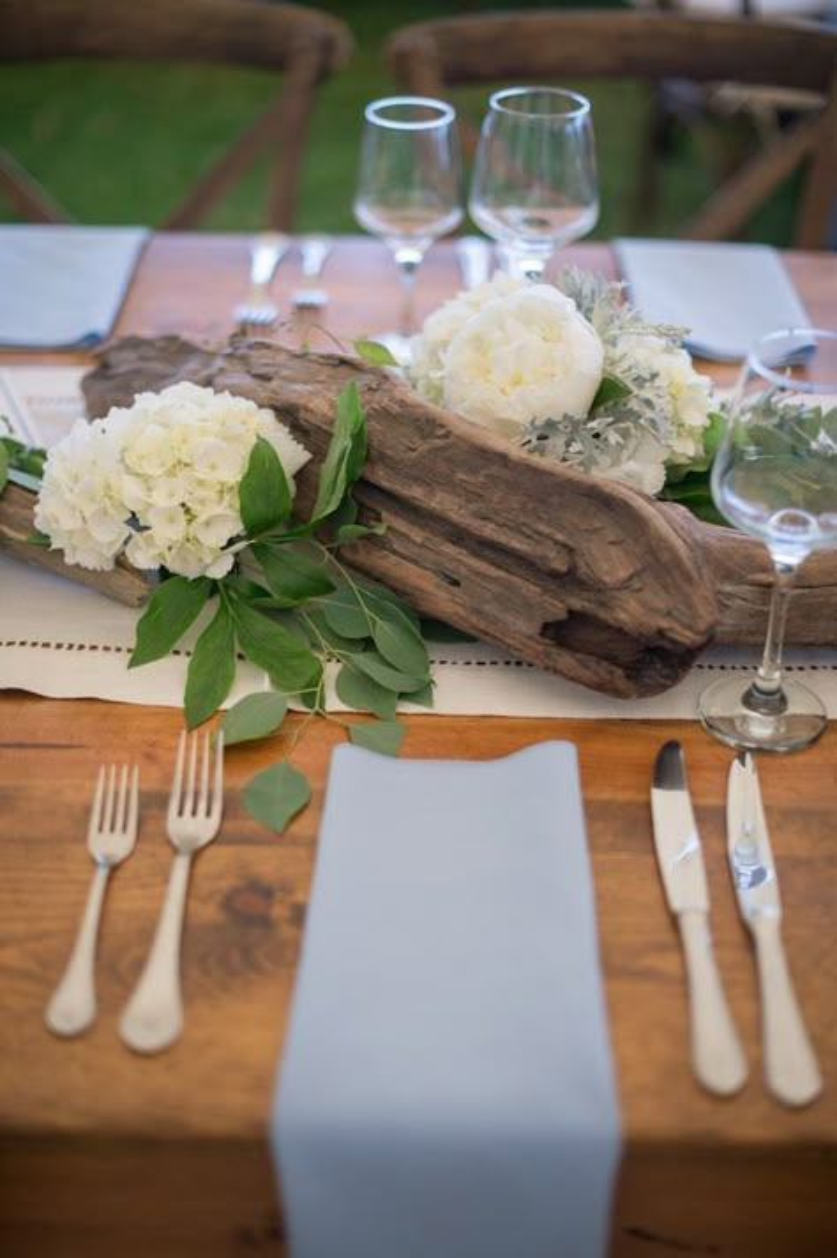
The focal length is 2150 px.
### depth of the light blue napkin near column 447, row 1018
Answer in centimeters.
108.4 cm or so.

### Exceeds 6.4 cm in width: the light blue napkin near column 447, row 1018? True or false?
true

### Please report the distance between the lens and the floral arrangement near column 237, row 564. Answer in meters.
It's roughly 1.379 m from the lens.

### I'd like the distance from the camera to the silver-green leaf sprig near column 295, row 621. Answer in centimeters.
The depth is 136.6 cm.

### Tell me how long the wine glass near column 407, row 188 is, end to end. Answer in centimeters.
I'd guess 20.6 cm.

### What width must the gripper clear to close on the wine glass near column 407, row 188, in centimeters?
Maybe 8.0 cm.

